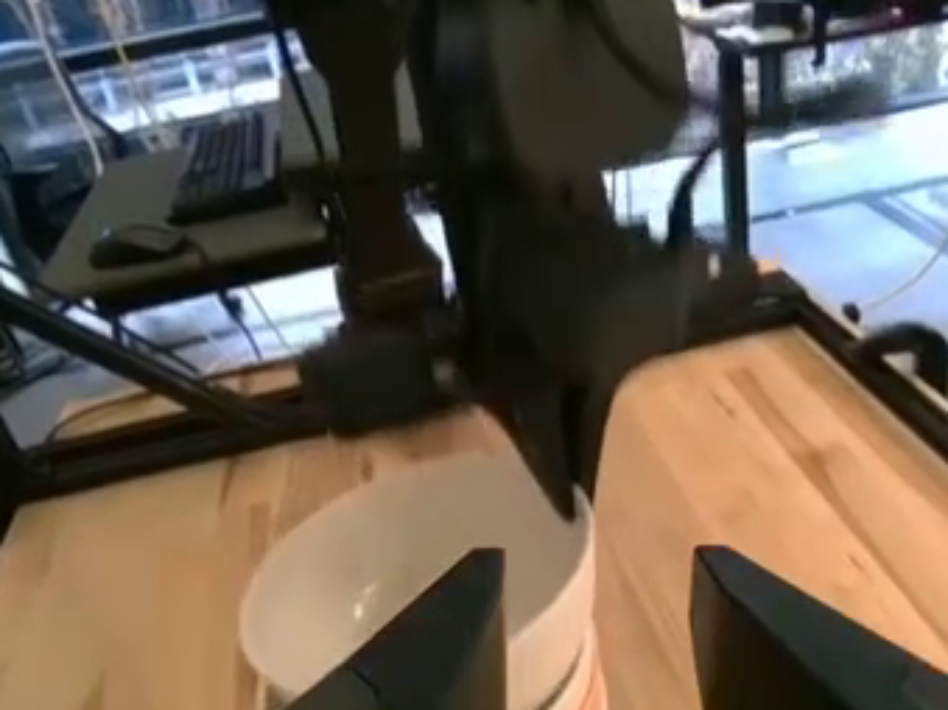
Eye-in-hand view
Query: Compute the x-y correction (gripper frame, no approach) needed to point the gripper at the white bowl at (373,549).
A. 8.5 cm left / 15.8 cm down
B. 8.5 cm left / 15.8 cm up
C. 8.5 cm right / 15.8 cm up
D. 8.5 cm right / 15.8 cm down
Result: A
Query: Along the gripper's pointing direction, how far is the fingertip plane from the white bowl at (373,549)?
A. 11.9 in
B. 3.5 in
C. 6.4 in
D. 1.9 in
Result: A
